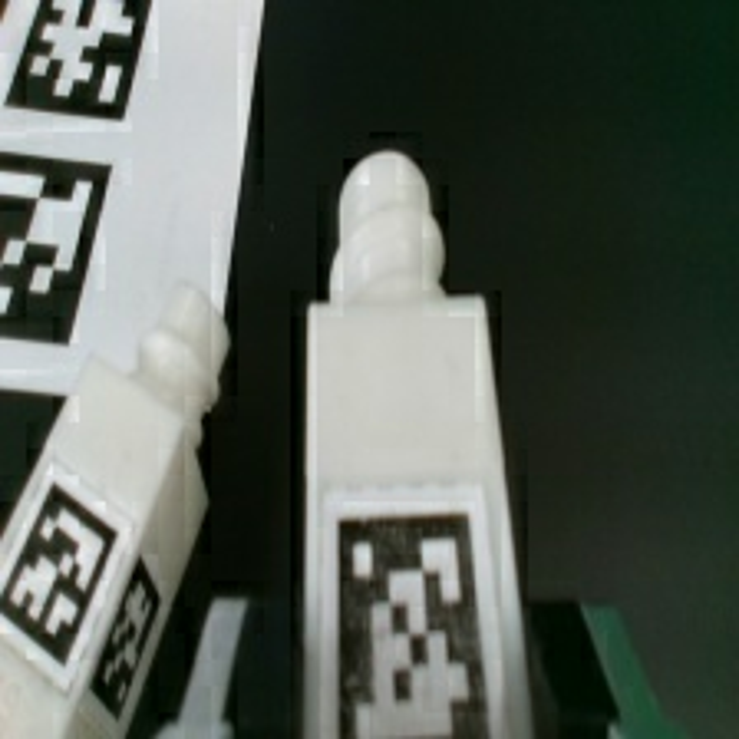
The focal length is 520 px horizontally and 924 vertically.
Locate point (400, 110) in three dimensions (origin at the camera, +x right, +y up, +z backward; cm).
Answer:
(1.1, 6.1, -22.4)

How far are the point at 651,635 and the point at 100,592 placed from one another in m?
0.153

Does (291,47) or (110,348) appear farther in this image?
(291,47)

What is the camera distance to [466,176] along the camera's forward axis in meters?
0.215

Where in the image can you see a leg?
(404, 430)

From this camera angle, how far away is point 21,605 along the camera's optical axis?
121 millimetres

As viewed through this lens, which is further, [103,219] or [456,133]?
[456,133]

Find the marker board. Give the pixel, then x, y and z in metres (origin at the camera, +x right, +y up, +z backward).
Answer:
[117,133], at (-0.103, 0.052, -0.209)

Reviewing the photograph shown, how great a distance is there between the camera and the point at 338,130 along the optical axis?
21.8 centimetres

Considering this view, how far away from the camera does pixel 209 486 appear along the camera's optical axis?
0.539 ft

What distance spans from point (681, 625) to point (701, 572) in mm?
14

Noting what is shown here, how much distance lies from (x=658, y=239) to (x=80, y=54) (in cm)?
24.3

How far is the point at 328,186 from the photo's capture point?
208 mm

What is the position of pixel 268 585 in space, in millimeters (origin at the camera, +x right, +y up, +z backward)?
(-32, -37, -155)

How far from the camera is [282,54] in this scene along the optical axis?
23.1cm

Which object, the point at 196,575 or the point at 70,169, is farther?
the point at 70,169

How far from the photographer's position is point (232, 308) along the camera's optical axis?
0.187 metres

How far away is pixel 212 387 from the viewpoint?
6.31 inches

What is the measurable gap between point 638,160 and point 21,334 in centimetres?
24.1
